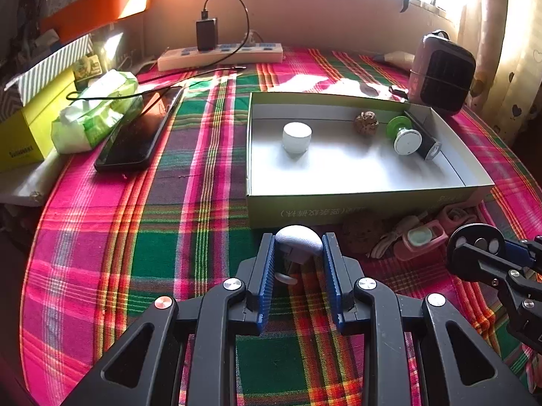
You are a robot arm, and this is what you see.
Tapping the black phone on its right edge sends it which way, away from the centre or toward the centre of the image?
Away from the centre
Which sits closer to the frame's right border: the white bottle cap at (297, 134) or the black phone?
The white bottle cap
